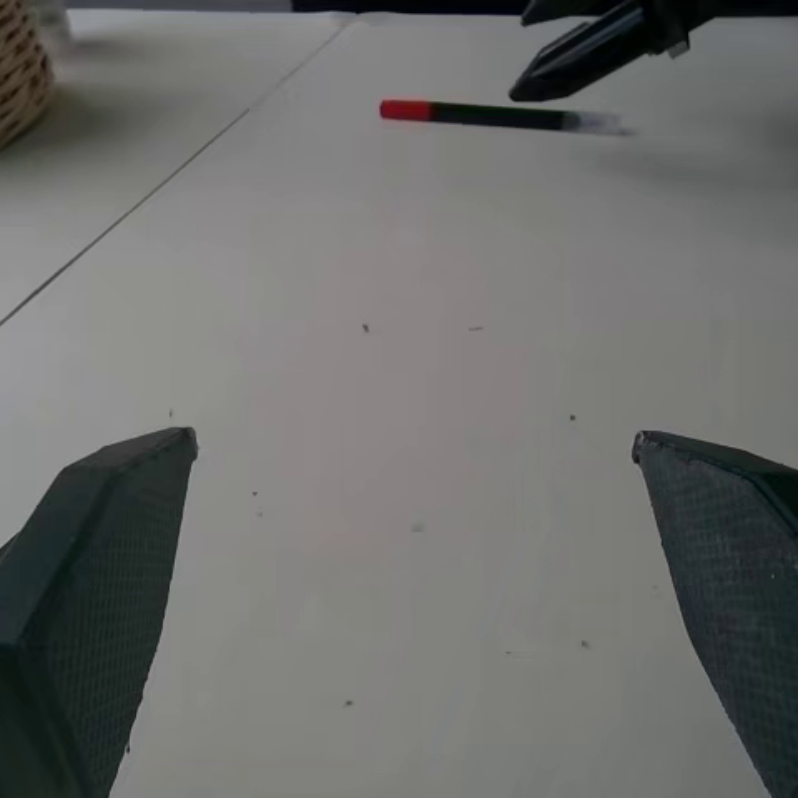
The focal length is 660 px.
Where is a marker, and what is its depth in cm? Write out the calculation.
Position in the image: (499, 117)
Endpoints: (379, 108), (620, 125)
Size in the image = sqrt((620 - 379)^2 + (125 - 108)^2) = 242 px
Real size ≈ 14.2 cm
Distance from the camera = focal length * real size / size in the image = 660 * 14.2 / 242 = 38.7 cm
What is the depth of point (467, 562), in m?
0.181
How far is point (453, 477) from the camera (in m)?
0.202
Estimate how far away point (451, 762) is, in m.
0.144
